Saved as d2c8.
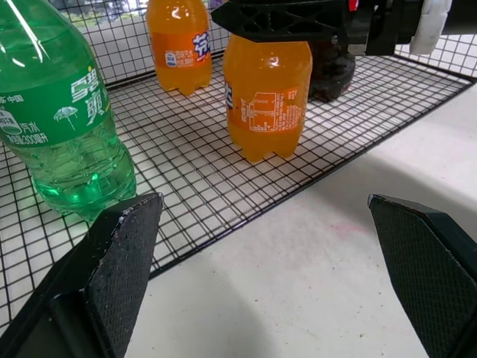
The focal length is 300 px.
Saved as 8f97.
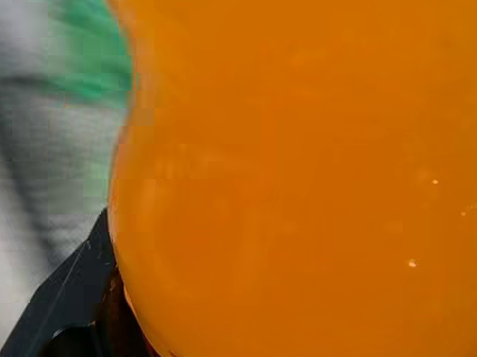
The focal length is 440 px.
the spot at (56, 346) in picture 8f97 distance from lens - 5.9 cm
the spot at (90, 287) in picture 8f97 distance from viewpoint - 6.4 cm
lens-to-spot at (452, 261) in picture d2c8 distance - 6.3 cm
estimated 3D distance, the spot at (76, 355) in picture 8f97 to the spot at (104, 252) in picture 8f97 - 1.5 cm
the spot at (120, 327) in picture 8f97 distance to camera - 6.6 cm
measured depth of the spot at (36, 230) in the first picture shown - 20.0 cm
